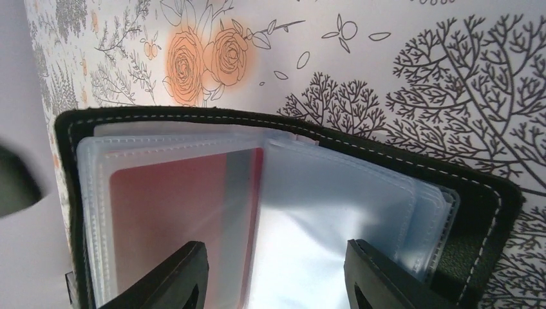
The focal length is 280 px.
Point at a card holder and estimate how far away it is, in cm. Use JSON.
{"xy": [423, 196], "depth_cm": 7.8}
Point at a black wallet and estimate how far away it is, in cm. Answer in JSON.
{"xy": [488, 196], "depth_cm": 7.1}
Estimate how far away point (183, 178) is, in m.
0.087
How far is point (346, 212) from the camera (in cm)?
9.4
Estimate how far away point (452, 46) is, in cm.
7.2
